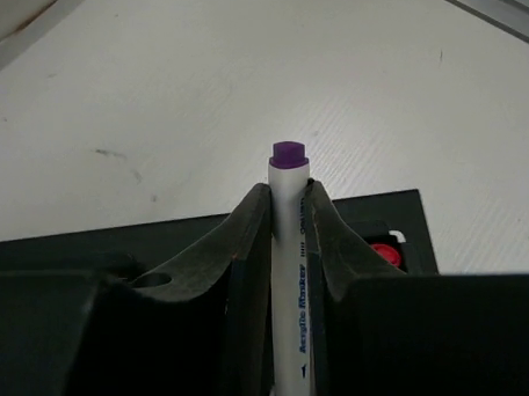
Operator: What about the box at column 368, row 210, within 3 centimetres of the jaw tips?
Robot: No.
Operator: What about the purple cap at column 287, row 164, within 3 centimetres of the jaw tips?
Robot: Yes.
